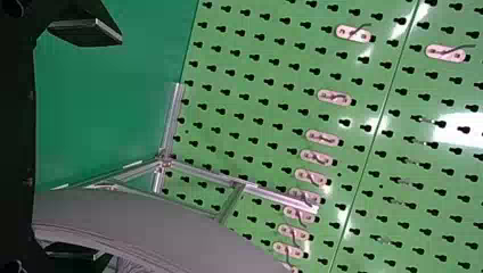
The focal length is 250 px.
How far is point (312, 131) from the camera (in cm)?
58.8
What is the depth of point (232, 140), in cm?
62.2
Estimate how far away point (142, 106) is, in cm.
50.8
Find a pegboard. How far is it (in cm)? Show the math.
Pixel: (269, 55)
Opposite edges: (175, 136), (433, 136)
Span in the image = 433 - 175 = 258 px
Actual span ~ 61.4 cm
Depth = focal length * actual span / span in the image = 250 * 61.4 / 258 = 59.5 cm
